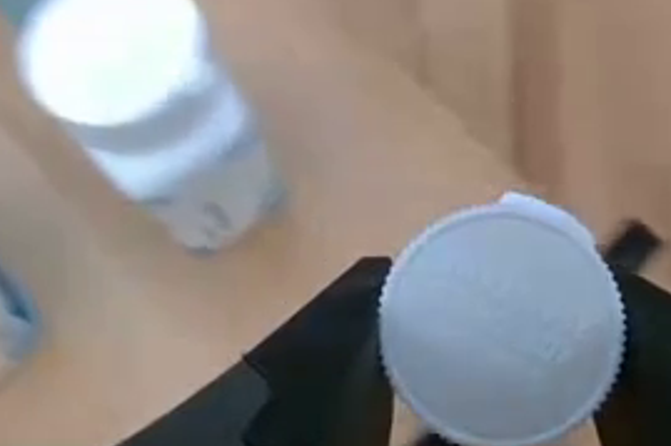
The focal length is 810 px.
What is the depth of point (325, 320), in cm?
8.5
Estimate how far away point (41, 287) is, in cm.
24.3
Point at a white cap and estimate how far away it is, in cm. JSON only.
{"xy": [502, 330], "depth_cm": 9.1}
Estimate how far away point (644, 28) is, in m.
0.437
